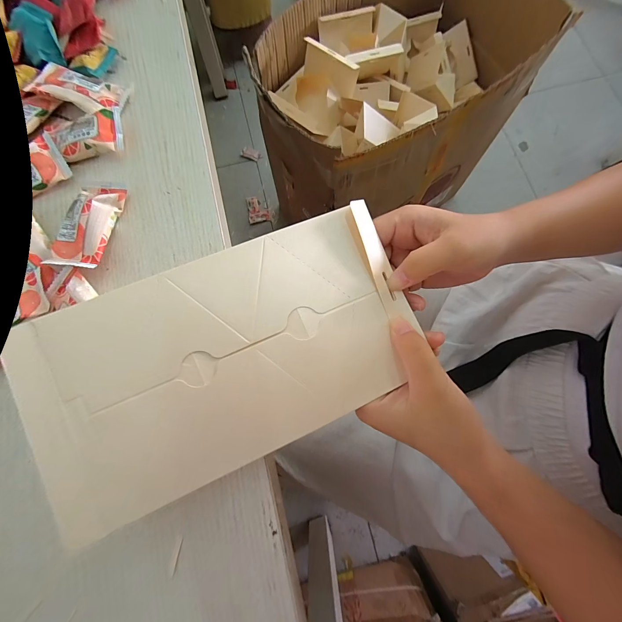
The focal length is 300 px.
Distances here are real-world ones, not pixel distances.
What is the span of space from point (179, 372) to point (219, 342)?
29mm

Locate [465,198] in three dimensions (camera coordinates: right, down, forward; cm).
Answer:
(55.8, -40.7, 108.0)

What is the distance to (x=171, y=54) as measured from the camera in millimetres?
272

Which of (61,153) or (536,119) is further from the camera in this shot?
(536,119)

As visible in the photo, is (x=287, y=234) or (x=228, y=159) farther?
(x=228, y=159)

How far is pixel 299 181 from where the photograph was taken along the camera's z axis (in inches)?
26.11

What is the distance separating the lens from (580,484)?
28.1 cm

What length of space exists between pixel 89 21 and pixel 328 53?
0.465 metres

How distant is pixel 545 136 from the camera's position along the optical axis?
1.049 m

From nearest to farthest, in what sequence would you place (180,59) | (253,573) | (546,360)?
1. (253,573)
2. (180,59)
3. (546,360)

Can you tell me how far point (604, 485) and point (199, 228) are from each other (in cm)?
41.2

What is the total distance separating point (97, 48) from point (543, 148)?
1312 millimetres

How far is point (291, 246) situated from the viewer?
201 millimetres

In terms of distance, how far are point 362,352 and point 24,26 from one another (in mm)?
402

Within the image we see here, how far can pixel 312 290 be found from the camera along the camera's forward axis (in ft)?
0.656

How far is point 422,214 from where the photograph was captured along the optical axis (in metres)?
0.209

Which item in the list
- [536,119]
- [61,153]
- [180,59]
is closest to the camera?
[61,153]

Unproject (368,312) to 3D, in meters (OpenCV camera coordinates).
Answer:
(0.039, 0.001, 0.204)

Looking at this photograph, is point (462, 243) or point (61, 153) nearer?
point (462, 243)

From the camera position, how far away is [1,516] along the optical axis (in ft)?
0.622

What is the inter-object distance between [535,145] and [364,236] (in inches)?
48.87

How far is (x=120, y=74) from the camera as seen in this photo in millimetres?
270

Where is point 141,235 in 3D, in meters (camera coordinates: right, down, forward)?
(-0.132, -0.058, 0.233)
